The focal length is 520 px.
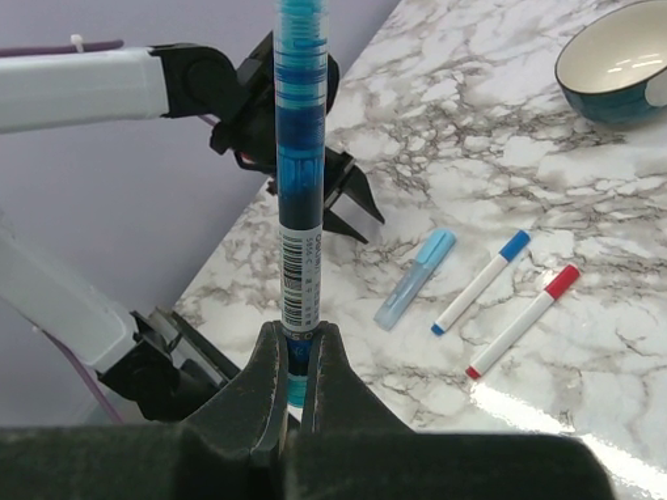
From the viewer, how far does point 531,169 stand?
1.703 ft

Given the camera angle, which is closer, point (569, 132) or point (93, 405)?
point (569, 132)

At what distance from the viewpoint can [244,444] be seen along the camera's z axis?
68mm

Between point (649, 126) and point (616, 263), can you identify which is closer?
point (616, 263)

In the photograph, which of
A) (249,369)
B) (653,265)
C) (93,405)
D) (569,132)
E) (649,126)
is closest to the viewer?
(249,369)

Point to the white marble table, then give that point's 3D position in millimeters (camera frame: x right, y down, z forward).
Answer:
(638,189), at (255, -51, 432)

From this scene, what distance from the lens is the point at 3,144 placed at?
68.3 cm

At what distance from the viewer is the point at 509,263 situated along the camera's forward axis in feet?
1.537

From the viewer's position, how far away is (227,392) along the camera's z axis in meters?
0.093

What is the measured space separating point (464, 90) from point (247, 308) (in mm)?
402

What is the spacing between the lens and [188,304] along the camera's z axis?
2.628 ft

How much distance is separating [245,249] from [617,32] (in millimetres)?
540

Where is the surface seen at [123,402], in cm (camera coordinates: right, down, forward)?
(-31.1, 22.7, 74.8)

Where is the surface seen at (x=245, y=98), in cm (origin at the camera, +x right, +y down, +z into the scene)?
(-8.0, -13.7, 46.9)

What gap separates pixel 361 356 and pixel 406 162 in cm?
26.8

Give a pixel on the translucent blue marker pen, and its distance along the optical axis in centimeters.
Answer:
(300, 149), 10.1 centimeters

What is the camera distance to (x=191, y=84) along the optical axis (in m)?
0.442

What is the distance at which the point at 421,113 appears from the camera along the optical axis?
0.703 metres

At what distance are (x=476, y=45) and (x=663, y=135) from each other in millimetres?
338
